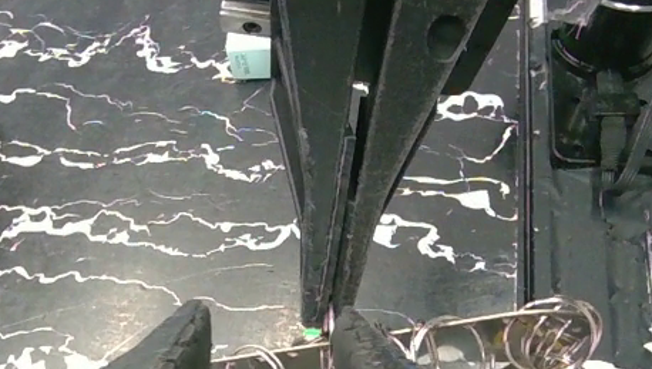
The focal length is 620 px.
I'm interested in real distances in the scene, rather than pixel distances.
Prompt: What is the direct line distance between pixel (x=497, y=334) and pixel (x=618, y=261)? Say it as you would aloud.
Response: Two hundred twenty-nine millimetres.

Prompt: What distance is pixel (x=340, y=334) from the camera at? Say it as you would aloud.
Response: One hundred twenty-seven millimetres.

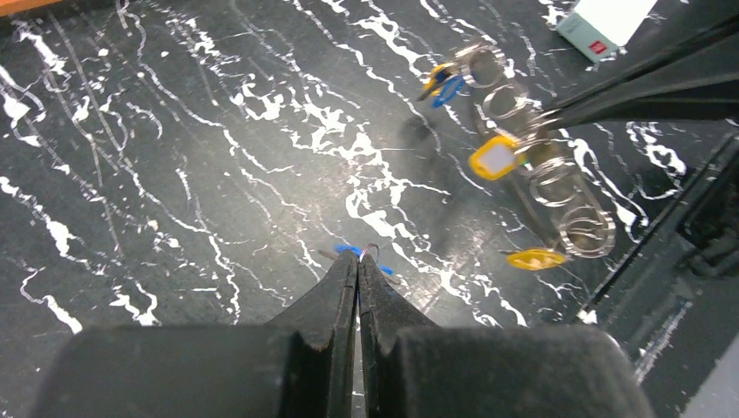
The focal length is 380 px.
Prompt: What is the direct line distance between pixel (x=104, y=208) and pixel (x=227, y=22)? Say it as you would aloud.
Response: One hundred eighty-nine millimetres.

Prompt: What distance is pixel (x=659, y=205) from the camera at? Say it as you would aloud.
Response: Three hundred sixty millimetres.

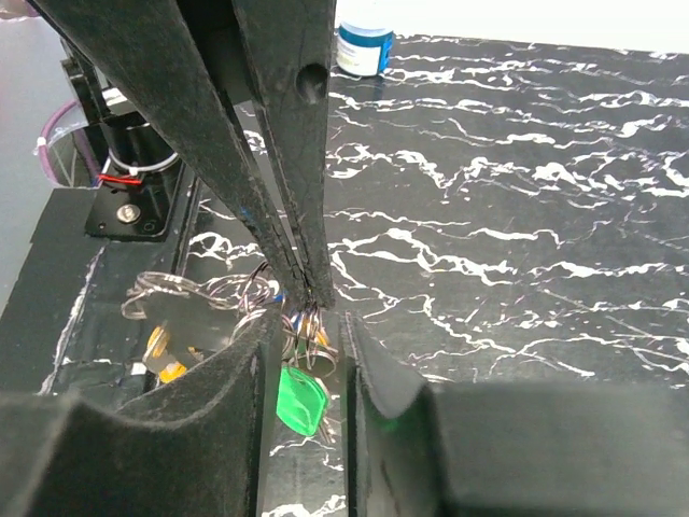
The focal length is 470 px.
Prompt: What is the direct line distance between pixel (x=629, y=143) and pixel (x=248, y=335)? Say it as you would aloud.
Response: Five hundred sixty-two millimetres.

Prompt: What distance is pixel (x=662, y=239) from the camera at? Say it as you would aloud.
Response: Four hundred fifty-two millimetres.

